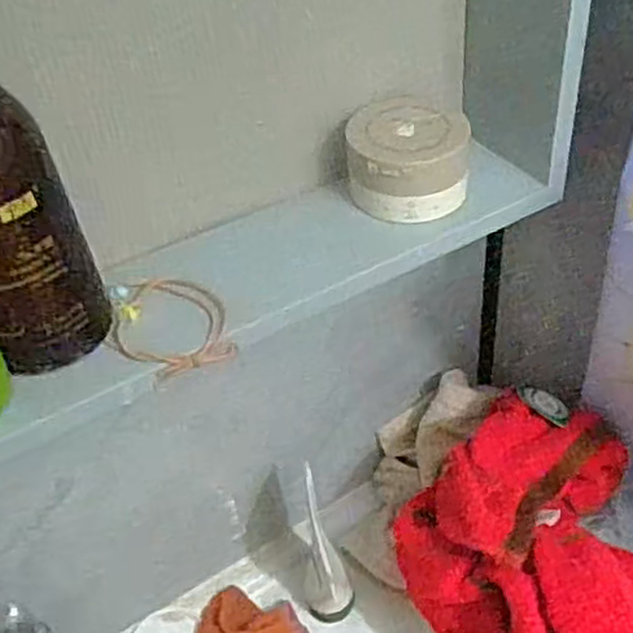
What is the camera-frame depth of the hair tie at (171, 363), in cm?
36.8
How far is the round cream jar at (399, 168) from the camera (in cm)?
42.9
